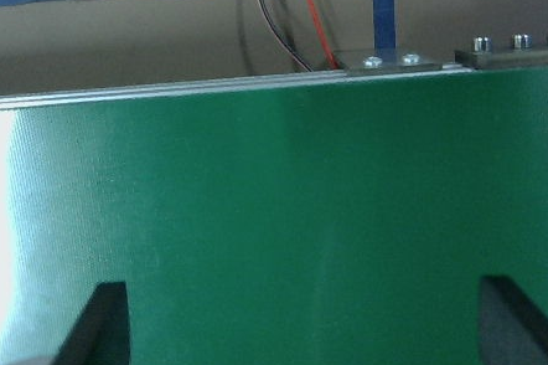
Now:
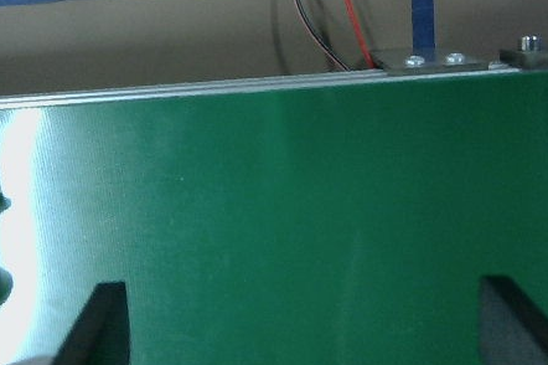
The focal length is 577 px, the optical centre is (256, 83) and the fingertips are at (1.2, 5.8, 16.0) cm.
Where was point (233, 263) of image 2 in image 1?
[205, 263]
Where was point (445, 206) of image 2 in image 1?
[409, 202]
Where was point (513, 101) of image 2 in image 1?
[470, 100]
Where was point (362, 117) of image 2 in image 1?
[323, 116]
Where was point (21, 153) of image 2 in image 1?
out of view
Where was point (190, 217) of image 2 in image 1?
[160, 218]
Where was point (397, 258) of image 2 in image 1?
[365, 255]
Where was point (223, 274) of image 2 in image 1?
[195, 274]
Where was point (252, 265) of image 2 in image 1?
[224, 263]
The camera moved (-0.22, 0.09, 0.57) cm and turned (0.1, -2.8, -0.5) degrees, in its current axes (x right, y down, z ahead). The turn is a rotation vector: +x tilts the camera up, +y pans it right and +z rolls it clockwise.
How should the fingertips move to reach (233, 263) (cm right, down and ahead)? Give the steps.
Match in image 1: (205, 263)
Lens distortion: small
Corrected for the turn = (205, 263) rotated by (-0.1, 2.8, 0.5) degrees = (232, 263)
Parallax in x = 232 - 233 = -1 px, too small to triangulate
Depth by eye ≈ 21.4 cm
Right of the camera = (x - centre x) × depth / focal length = (233 - 256) × 21.4 / 577 = -0.9 cm
Down from the camera = (y - centre y) × depth / focal length = (263 - 83) × 21.4 / 577 = 6.7 cm
From the fingertips = (right, down, depth) - fingertips = (-0.9, 6.7, 21.4) - (1.2, 5.8, 16.0) = (-2.1, 0.9, 5.4) cm
Is that point where the fingertips would close? no
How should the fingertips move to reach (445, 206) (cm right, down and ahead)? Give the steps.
Match in image 1: (409, 202)
Lens distortion: small
Corrected for the turn = (409, 202) rotated by (-0.1, 2.8, 0.5) degrees = (439, 206)
Parallax in x = 439 - 445 = -6 px, too small to triangulate
Depth by eye ≈ 20.9 cm
Right of the camera = (x - centre x) × depth / focal length = (445 - 256) × 20.9 / 577 = 6.8 cm
Down from the camera = (y - centre y) × depth / focal length = (206 - 83) × 20.9 / 577 = 4.5 cm
From the fingertips = (right, down, depth) - fingertips = (6.8, 4.5, 20.9) - (1.2, 5.8, 16.0) = (5.6, -1.3, 4.9) cm
Is that point where the fingertips would close? no
